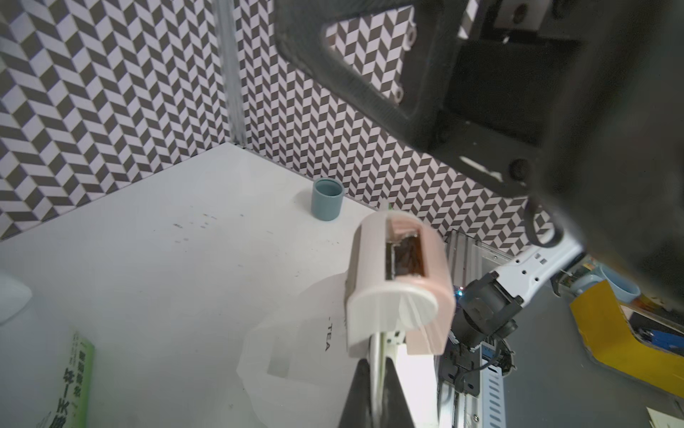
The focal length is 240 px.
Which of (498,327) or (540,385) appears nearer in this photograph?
(498,327)

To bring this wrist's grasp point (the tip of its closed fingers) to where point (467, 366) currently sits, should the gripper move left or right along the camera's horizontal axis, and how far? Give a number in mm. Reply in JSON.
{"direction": "right", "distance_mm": 173}

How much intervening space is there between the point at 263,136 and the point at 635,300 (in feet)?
3.391

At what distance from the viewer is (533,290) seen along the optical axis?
1.160 ft

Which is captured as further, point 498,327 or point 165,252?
point 165,252

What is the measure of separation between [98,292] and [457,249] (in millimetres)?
711

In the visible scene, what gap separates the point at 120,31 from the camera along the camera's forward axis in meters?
0.426

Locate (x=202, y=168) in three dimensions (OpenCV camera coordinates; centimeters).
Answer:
(-41.7, -14.9, 61.9)

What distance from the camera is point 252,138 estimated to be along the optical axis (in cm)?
78.0

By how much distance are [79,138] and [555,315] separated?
1.028 m

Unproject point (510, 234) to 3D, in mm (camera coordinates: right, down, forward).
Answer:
(402, 11, 658)

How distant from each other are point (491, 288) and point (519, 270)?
4.8cm

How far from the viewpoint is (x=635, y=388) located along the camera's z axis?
19.00 inches

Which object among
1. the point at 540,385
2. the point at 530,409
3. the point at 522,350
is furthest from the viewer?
the point at 522,350

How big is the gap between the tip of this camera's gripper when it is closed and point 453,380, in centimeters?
37.9

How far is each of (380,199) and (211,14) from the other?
0.587 m

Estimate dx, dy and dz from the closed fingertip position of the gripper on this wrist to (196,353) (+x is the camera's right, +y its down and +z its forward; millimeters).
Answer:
(-241, 116, 249)

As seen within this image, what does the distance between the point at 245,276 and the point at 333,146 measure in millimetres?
419

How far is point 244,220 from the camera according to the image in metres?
0.532

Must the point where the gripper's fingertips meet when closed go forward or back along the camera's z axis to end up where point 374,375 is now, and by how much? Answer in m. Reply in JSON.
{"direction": "back", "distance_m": 0.018}

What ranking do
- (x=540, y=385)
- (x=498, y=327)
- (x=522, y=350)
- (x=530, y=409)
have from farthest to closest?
(x=522, y=350) > (x=540, y=385) > (x=530, y=409) > (x=498, y=327)

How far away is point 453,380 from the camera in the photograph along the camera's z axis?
0.393 m

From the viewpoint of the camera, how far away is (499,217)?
642mm

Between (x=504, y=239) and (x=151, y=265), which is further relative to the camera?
(x=504, y=239)

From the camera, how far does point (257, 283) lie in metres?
0.438

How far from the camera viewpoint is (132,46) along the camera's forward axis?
448 millimetres

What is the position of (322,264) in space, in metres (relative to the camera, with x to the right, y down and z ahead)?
(-0.085, 0.069, 0.505)
